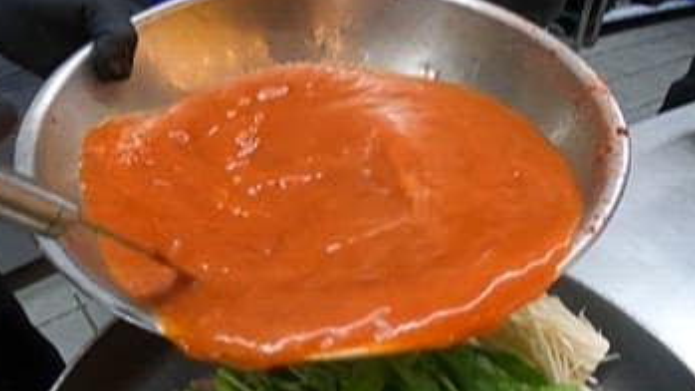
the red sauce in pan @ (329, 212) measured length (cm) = 21
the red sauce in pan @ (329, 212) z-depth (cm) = 43
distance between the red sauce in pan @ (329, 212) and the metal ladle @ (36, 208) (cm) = 14
